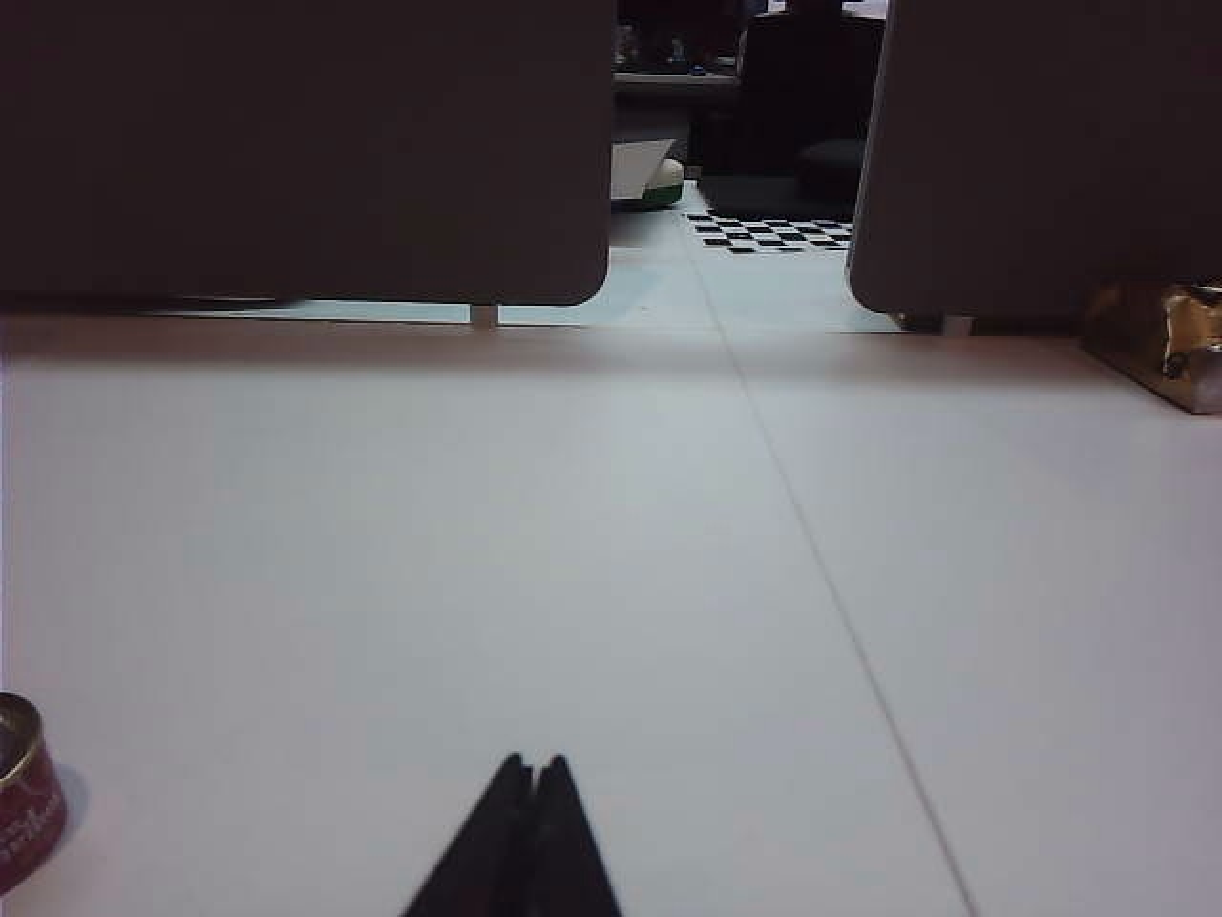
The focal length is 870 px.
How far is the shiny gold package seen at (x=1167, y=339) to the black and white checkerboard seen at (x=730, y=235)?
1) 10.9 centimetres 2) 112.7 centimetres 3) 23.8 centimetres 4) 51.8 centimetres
4)

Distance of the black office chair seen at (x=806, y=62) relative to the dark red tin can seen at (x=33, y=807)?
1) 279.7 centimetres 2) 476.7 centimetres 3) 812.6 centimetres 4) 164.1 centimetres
1)

